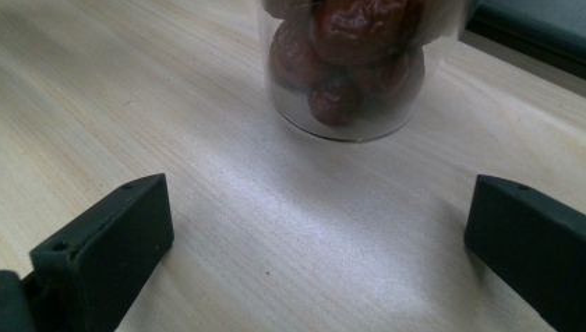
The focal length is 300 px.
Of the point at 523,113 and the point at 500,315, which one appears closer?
the point at 500,315

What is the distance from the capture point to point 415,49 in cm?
8.1

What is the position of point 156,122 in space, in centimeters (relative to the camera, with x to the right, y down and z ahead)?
(-5.3, -1.7, 11.7)

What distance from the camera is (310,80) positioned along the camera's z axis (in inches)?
3.67

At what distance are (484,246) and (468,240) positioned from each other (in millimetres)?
15

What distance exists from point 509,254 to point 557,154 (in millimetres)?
66

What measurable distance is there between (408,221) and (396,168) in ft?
0.064

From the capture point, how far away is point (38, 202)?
0.333 ft

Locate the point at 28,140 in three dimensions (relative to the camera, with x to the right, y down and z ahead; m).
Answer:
(-0.100, -0.010, 0.113)

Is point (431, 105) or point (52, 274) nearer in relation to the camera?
point (52, 274)

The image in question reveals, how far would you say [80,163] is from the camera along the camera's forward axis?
108 millimetres

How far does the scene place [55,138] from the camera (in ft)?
0.372

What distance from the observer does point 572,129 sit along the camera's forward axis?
0.116m

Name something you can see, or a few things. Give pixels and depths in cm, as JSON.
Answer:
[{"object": "date jar", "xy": [345, 62], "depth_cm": 8.3}]

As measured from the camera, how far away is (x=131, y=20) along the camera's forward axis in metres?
0.144

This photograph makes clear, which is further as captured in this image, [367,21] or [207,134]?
[207,134]

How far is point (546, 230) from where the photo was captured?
0.063m

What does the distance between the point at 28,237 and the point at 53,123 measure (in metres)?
0.045
